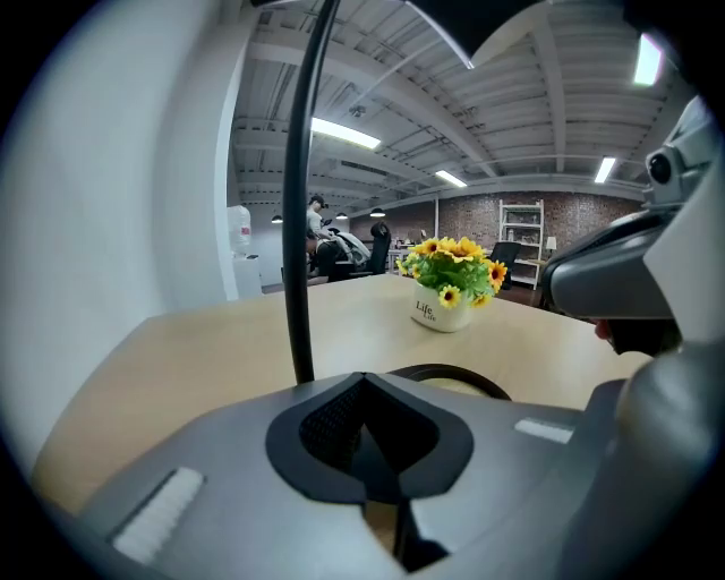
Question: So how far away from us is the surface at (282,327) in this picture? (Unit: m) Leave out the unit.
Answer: 0.312

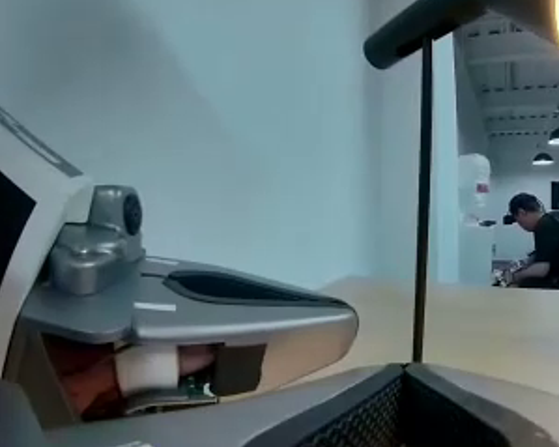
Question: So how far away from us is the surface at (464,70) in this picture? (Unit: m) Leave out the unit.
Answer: 2.753

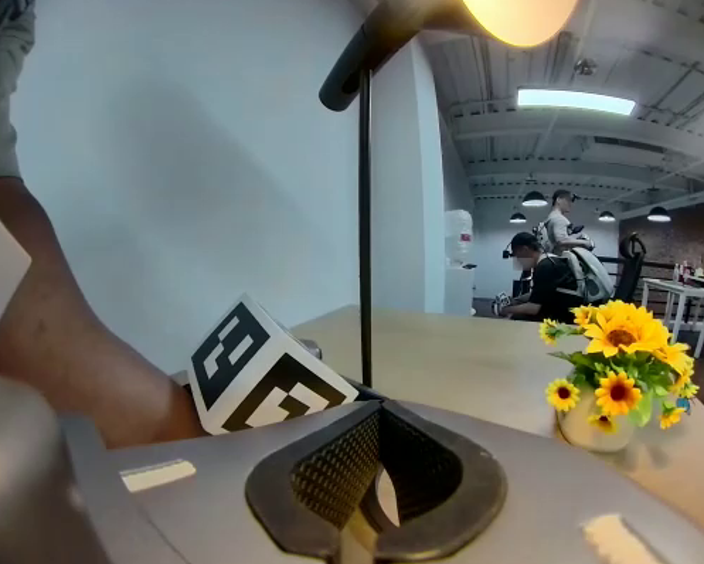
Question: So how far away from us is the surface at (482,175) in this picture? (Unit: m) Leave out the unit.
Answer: 3.834

